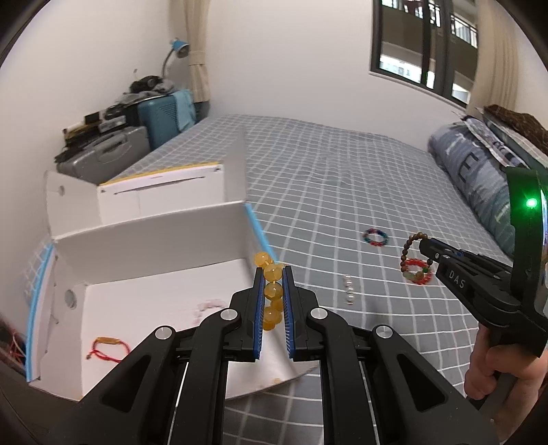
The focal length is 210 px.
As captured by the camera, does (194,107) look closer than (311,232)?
No

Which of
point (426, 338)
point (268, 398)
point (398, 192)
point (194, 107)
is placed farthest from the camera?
point (194, 107)

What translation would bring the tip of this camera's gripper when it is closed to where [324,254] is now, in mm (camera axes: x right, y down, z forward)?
(102, 24, 269)

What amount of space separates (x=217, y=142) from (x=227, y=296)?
80.2 cm

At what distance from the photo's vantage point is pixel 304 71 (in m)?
0.947

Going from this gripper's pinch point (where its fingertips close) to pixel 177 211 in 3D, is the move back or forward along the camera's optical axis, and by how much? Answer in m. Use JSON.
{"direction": "forward", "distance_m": 0.136}

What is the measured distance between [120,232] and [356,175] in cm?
76.1

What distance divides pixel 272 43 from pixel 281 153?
2.447ft

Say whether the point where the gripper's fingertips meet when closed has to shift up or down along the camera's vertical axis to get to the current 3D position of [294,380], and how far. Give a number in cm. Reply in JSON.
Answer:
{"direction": "down", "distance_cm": 16.8}

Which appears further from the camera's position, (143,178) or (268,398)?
(143,178)

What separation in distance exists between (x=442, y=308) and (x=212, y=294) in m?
0.428

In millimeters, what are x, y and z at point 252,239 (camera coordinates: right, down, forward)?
(-27, 20, 288)

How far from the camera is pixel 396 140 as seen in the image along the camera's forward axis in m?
1.022

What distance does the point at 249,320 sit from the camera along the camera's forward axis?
0.248 ft

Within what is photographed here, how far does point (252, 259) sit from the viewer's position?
321mm

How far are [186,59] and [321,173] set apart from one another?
3.734 feet

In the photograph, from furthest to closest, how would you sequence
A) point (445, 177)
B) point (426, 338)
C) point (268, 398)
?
point (445, 177) > point (426, 338) > point (268, 398)

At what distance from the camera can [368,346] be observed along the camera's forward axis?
0.200 ft

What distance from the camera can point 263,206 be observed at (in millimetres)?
526

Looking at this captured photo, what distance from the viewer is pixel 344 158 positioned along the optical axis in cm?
86.2

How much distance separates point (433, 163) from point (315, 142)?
0.715 m

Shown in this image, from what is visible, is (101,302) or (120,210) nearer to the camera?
(101,302)

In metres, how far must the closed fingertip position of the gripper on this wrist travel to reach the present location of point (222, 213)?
0.186

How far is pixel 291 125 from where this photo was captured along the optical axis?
1071 mm

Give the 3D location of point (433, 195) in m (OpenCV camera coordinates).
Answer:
(0.664, -0.119, 0.681)

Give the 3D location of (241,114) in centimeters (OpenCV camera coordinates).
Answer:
(-19.2, -67.8, 116.6)

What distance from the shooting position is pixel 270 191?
0.595m
